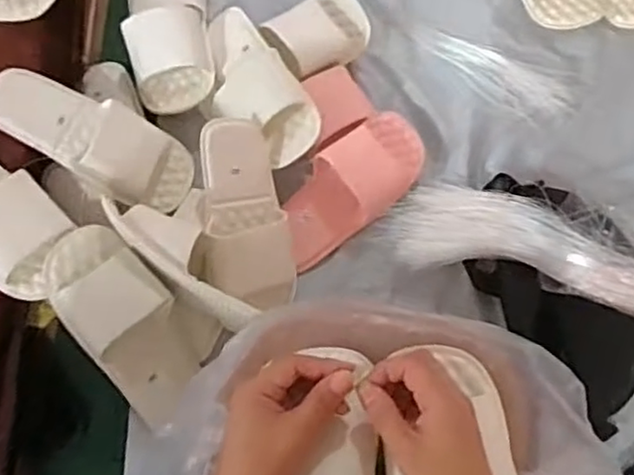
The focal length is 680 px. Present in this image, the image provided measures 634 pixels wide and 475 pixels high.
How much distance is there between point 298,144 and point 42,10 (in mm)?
336

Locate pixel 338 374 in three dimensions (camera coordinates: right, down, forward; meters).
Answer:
(0.016, 0.095, 0.469)

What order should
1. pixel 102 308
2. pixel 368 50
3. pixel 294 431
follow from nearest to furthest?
pixel 294 431
pixel 102 308
pixel 368 50

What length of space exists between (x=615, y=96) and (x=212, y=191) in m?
0.517

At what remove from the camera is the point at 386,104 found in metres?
0.870

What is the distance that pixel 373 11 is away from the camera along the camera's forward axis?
91.8cm

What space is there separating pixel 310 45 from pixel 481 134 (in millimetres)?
237

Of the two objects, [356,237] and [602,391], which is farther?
[356,237]

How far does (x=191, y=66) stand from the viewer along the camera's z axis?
851 millimetres

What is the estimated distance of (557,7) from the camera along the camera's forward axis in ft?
2.932

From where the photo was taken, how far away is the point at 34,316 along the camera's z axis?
80.6 centimetres

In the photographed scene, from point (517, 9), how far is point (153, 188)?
0.532 meters

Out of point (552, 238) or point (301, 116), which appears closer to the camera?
point (552, 238)

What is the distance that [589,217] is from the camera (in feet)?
2.335

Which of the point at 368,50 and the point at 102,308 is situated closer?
the point at 102,308

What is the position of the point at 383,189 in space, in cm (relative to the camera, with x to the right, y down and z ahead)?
(8.0, -5.7, 80.2)

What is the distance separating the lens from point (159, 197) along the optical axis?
0.813 metres

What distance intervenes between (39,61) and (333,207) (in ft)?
1.260

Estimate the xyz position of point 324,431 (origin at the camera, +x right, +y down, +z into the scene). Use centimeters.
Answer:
(0.6, 13.6, 47.3)

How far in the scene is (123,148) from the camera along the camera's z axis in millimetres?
778

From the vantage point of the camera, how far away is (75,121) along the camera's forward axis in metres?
0.795

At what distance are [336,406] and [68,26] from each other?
63.9 cm

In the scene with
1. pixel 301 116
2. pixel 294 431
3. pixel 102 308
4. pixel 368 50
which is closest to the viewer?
pixel 294 431
